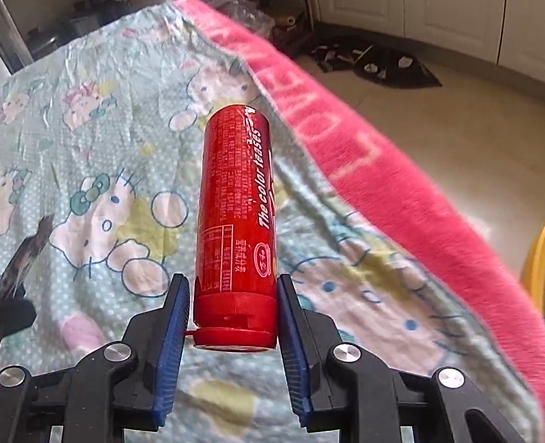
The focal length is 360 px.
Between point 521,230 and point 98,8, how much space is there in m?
1.388

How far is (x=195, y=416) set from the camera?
0.519 ft

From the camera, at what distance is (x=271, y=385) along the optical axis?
0.165m

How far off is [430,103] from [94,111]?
1142mm

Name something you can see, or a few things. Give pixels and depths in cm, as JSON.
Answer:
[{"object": "wrapper", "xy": [25, 261], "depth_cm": 12.7}, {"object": "red cylindrical tube", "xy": [237, 223], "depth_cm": 11.2}]

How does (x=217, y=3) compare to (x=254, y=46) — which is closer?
(x=254, y=46)

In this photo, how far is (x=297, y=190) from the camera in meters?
0.235

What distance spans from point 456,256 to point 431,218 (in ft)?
0.101

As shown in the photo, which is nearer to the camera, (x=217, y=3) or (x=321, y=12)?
(x=217, y=3)

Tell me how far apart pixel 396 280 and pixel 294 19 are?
1407 mm

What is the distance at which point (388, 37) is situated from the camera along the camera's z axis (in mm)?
1310

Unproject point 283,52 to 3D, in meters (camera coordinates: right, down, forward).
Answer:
(0.058, -0.682, 1.319)

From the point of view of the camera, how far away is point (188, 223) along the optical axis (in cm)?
23.5

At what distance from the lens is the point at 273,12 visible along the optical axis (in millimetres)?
1291

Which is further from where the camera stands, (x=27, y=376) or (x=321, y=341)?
(x=321, y=341)

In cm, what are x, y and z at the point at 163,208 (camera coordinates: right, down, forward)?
(-7.8, -0.9, 24.5)

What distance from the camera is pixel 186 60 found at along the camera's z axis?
1.244 ft

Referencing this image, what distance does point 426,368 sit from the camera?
156 millimetres
